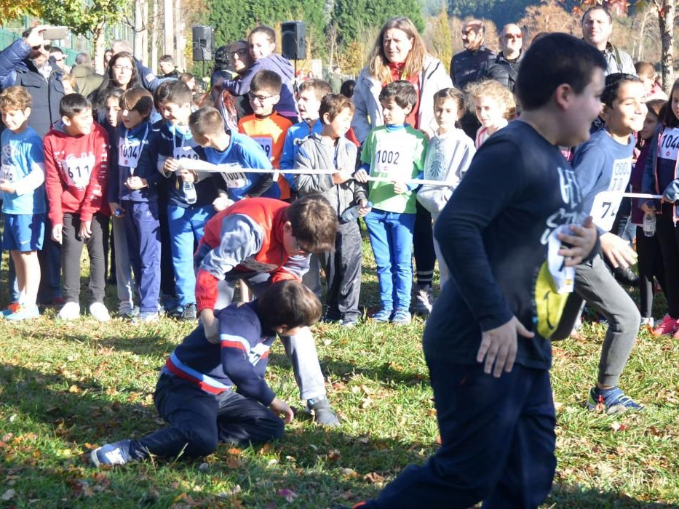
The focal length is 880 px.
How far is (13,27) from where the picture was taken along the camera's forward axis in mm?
31107

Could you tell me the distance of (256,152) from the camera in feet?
25.3

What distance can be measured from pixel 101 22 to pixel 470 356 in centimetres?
2724

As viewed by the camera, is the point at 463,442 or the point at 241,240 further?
the point at 241,240

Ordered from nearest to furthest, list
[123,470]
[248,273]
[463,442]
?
[463,442] → [123,470] → [248,273]

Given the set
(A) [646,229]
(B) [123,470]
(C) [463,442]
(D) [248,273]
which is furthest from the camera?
(A) [646,229]

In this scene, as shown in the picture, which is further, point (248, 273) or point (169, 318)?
point (169, 318)

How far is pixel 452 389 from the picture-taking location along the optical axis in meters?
3.08

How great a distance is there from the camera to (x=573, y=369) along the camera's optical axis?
6419 mm

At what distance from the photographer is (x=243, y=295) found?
643 centimetres

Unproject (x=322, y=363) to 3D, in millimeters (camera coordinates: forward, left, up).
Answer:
(6578, 125, -821)

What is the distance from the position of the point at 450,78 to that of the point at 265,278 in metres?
4.19

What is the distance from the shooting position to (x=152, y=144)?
8.17 metres

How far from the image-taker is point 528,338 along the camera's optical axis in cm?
303

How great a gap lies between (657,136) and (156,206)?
4493 millimetres

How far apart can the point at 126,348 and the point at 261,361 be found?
249 centimetres

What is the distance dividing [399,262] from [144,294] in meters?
2.38

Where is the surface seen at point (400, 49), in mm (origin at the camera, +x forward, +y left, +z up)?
(8228, -573, 1920)

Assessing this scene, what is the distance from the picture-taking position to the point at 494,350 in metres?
2.88

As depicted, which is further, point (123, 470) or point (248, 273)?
point (248, 273)

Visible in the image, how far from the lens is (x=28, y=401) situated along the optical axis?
18.3 feet

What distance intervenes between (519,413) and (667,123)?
4.96 meters

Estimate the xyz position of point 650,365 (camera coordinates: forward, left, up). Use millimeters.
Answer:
(6448, -2280, -814)
